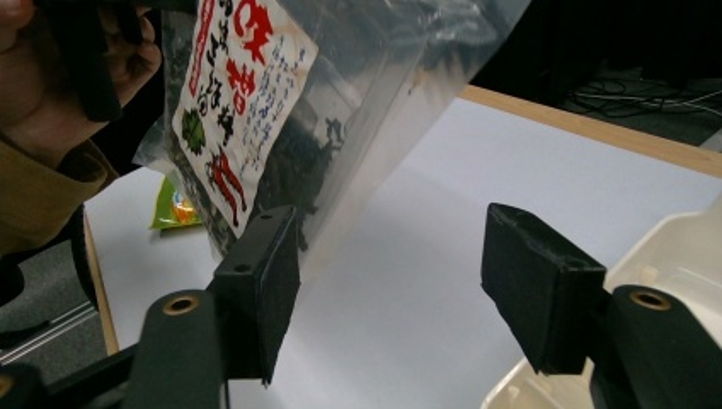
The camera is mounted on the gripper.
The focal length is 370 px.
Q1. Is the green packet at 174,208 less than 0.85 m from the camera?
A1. Yes.

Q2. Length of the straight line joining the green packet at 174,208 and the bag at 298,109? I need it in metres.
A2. 0.333 m or so.

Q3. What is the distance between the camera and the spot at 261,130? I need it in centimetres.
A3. Roughly 16.7 cm.

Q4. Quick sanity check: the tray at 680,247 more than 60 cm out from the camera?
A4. No.

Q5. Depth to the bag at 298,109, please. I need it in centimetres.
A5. 14.8 cm.

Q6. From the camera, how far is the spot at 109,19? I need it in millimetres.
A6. Roughly 245 mm.

